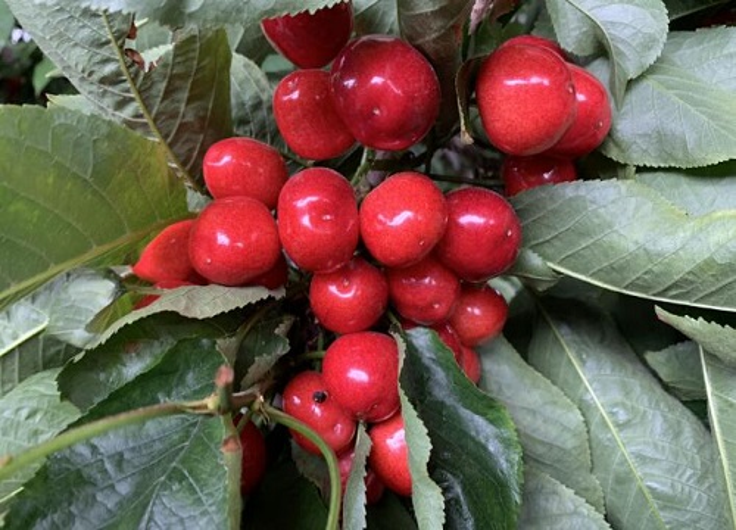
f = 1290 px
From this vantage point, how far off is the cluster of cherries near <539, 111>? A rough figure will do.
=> Roughly 29 centimetres.
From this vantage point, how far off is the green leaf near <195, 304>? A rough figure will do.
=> Roughly 30 centimetres.
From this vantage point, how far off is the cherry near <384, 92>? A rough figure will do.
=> Roughly 29 centimetres.
